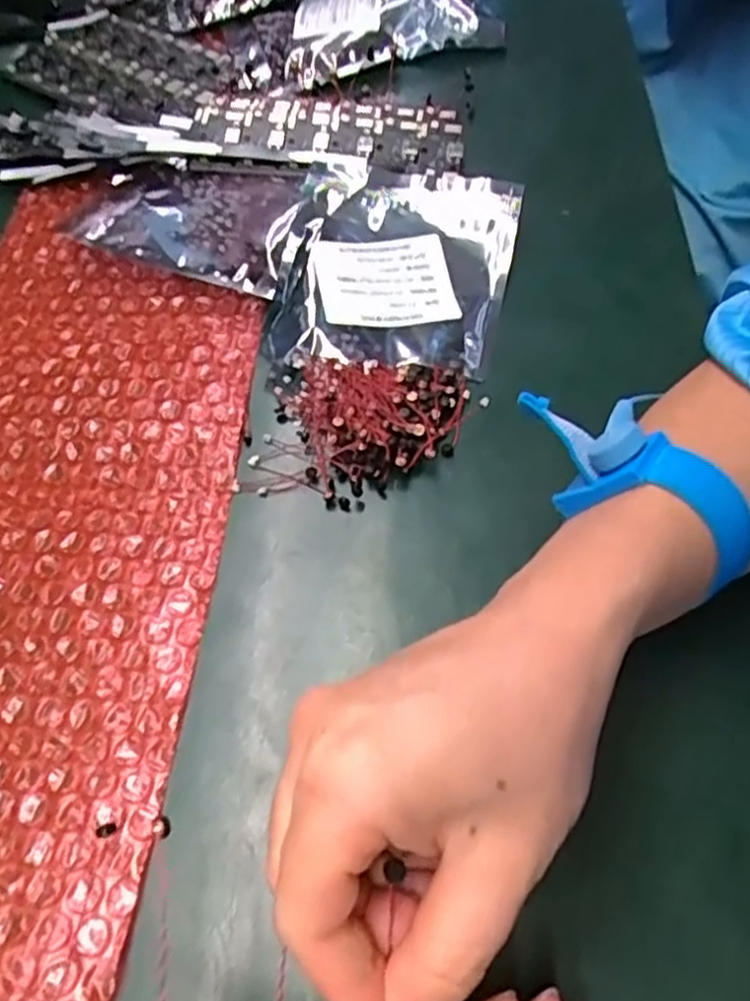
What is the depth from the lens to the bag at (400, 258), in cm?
32.6
